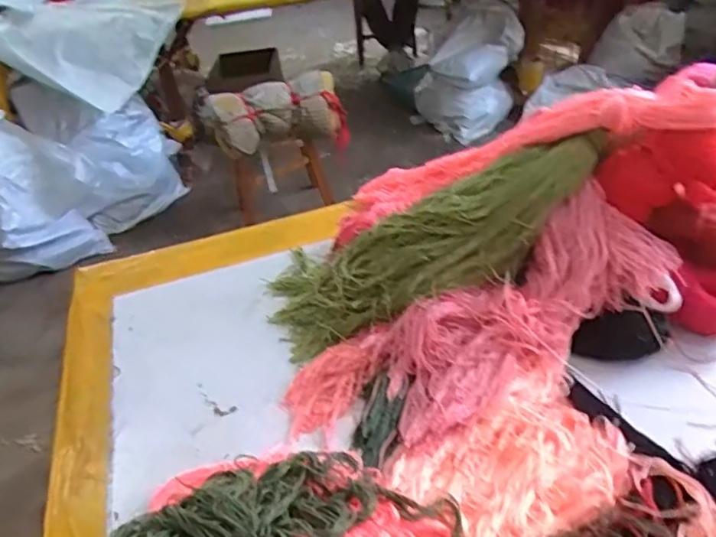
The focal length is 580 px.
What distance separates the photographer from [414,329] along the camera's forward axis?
507mm

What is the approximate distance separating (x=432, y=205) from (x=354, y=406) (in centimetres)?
20.4

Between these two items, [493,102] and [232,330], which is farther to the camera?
[493,102]

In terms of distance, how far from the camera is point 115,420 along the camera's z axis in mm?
522

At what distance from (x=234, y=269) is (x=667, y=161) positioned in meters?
0.48

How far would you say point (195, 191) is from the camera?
2391 millimetres

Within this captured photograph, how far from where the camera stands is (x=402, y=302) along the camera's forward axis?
0.53m

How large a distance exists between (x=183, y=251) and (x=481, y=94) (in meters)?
1.98

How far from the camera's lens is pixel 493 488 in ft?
1.38

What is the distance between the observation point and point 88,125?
6.804 ft

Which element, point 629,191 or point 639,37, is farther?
point 639,37

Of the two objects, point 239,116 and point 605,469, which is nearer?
point 605,469

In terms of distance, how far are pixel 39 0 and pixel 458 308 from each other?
2262 millimetres

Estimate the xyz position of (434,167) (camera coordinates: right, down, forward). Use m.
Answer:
(0.094, -0.124, 0.710)

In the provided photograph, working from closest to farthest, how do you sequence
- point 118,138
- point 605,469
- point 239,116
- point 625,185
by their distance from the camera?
1. point 605,469
2. point 625,185
3. point 239,116
4. point 118,138

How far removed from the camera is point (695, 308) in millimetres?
510

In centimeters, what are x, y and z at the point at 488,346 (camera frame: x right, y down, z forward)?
(11.1, 6.7, 49.0)

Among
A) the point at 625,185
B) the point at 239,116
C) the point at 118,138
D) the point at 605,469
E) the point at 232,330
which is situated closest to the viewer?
the point at 605,469

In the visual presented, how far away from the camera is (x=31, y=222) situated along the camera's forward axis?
5.486 feet

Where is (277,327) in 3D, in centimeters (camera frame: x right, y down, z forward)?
(-8.5, 6.2, 60.4)

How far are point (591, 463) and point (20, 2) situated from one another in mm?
2368

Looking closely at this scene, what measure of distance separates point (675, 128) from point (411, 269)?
25.1 centimetres

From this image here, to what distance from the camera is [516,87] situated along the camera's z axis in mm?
2663
